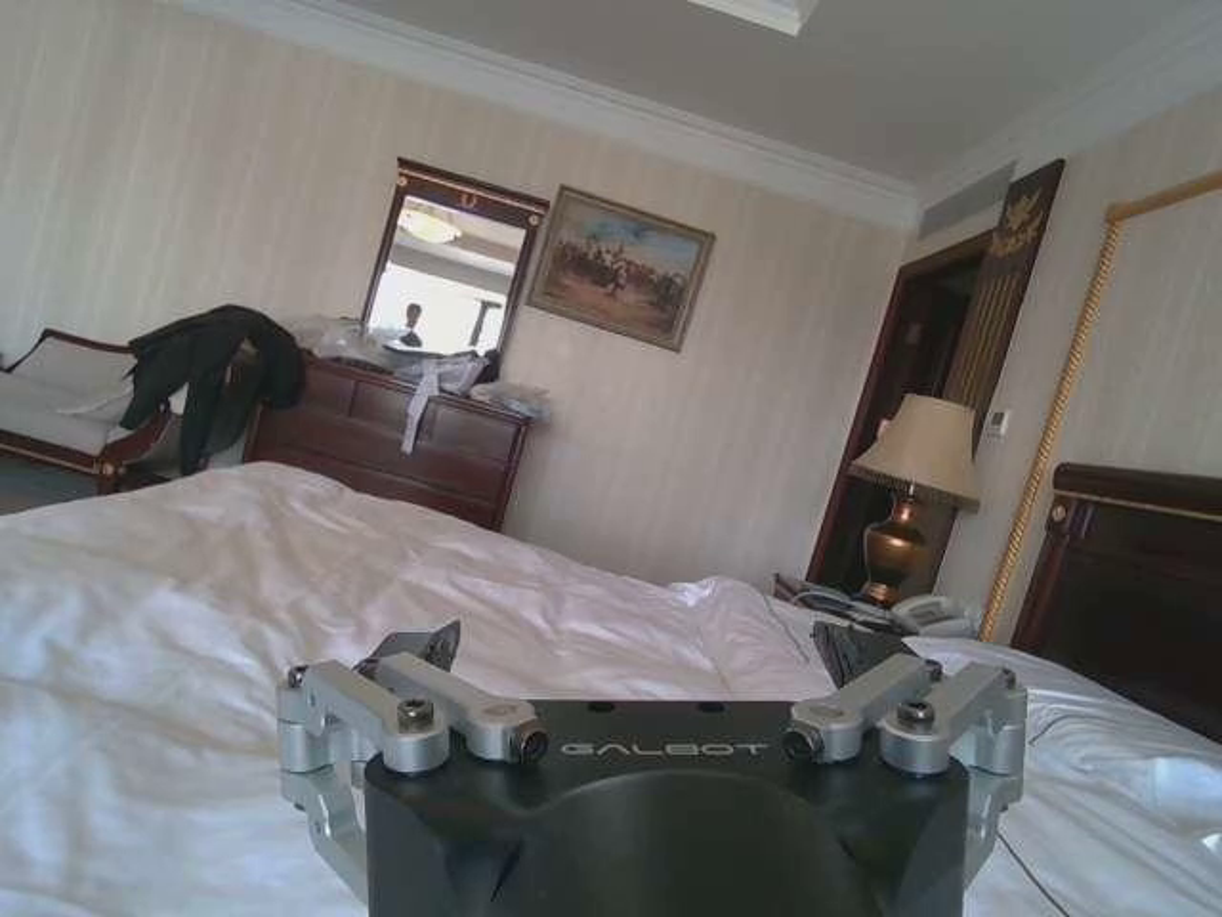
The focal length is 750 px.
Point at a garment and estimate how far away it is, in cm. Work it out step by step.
Pixel: (188, 352)
Opposite edges: (168, 325), (240, 430)
Size in the image = √((240 − 168)² + (430 − 325)²) = 127 px
True size ≈ 50.2 cm
Depth = focal length × true size ÷ size in the image = 750 × 50.2 ÷ 127 = 296.5 cm
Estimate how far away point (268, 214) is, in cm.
366.2
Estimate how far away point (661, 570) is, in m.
3.897
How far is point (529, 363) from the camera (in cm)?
378.3
